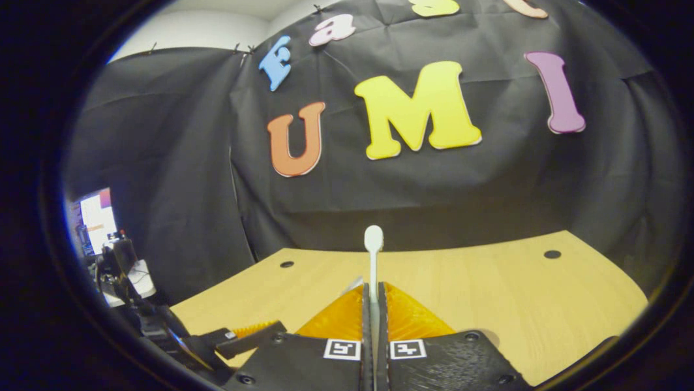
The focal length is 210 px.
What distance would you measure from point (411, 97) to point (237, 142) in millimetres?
850

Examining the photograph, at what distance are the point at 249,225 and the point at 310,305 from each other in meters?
0.679

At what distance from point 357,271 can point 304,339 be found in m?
0.569

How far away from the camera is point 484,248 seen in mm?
530

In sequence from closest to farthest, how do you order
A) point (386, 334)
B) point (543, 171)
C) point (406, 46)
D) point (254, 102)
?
point (386, 334) → point (543, 171) → point (406, 46) → point (254, 102)

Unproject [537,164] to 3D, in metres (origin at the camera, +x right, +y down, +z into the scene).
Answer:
(0.518, -0.098, 0.385)

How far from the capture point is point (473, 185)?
504 mm

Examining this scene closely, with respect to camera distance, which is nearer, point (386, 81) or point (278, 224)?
point (386, 81)

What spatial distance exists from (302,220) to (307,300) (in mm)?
418

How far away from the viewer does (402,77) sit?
544 millimetres

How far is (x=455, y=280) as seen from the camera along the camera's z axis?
425 mm

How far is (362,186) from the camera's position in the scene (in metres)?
0.688

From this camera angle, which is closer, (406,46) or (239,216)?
(406,46)

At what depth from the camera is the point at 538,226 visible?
43.5cm

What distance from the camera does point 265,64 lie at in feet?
2.755

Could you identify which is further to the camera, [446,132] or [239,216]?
[239,216]

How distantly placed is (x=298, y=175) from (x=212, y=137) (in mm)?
564

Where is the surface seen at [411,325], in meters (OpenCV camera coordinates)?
(0.030, 0.076, 0.083)

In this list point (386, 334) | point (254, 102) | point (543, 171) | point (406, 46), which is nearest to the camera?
point (386, 334)

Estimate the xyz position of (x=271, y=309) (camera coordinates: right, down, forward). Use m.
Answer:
(-0.209, 0.333, 0.441)

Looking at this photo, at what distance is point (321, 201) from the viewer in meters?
0.775

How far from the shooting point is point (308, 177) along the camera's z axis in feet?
2.607

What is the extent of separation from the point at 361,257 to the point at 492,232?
17.76 inches
